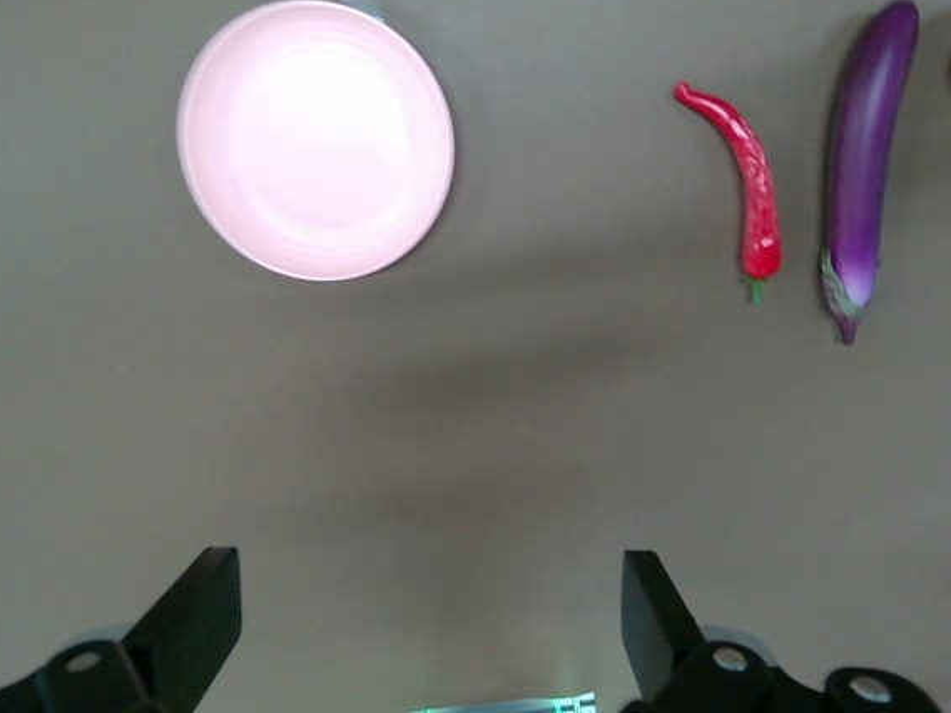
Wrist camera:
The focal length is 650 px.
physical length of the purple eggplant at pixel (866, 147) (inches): 8.9
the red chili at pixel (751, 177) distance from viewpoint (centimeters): 48.0
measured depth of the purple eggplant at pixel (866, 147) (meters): 0.458
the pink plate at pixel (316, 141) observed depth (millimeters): 482
